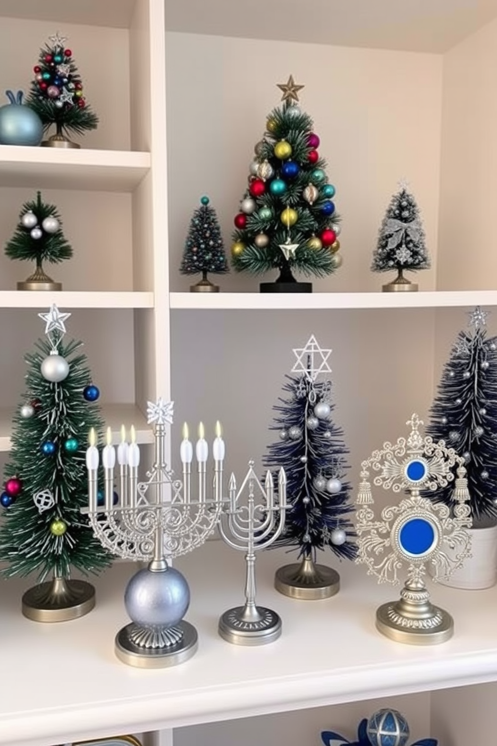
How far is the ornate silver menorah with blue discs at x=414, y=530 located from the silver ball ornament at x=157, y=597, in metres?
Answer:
about 0.31 metres
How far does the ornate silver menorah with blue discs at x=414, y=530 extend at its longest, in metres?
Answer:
about 0.27 metres
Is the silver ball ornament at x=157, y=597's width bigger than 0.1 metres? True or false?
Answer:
false
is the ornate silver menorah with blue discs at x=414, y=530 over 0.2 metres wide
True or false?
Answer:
false
